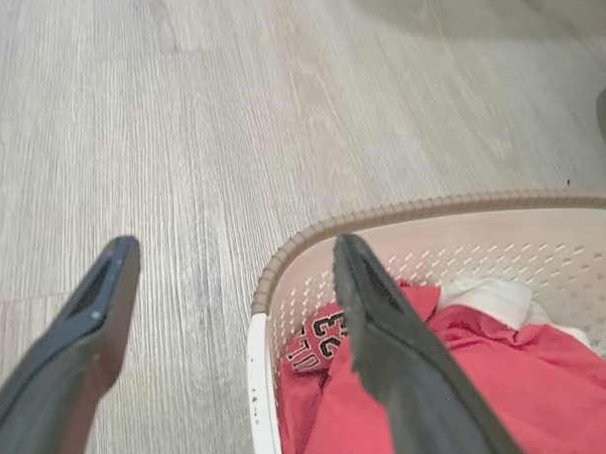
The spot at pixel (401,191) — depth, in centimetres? The spot at pixel (401,191) lies at roughly 51.2 centimetres from the camera.
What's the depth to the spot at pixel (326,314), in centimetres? The range from the camera to the spot at pixel (326,314) is 38.6 centimetres.
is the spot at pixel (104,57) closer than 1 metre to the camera yes
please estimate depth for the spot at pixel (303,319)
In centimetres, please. Looking through the camera, the spot at pixel (303,319) is about 38.5 centimetres away.
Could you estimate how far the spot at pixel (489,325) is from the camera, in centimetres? The spot at pixel (489,325) has a depth from the camera of 39.3 centimetres.
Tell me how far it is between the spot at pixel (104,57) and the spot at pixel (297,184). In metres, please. The 3D distance between the spot at pixel (104,57) and the spot at pixel (297,184) comes to 0.307 metres.
